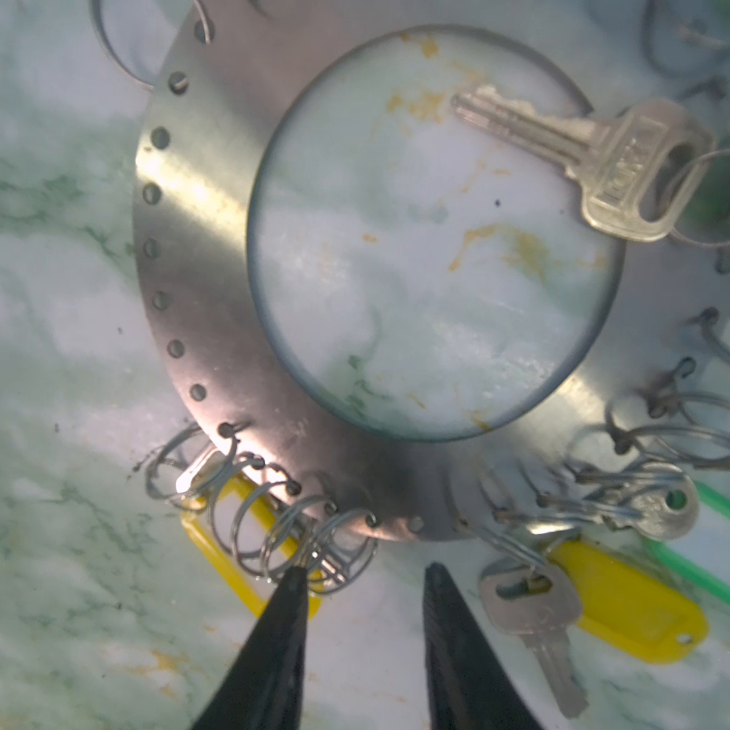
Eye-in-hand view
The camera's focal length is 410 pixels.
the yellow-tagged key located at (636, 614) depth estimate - 4 in
